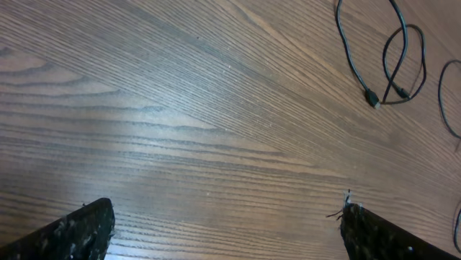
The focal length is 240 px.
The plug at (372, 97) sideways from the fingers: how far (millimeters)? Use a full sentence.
The side offset from the fingertips to the plug at (372, 97) works out to 252 mm right.
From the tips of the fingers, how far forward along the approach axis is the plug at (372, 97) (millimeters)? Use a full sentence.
In the gripper's forward direction, the gap from the tips to the plug at (372, 97) measures 329 mm.
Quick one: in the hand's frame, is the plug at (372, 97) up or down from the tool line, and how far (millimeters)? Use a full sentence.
The gripper's vertical error to the plug at (372, 97), expressed in its own frame, is 59 mm down.
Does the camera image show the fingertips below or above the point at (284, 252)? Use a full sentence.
In the camera image, the fingertips are above the point at (284, 252).
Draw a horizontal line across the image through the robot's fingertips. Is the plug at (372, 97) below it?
No.
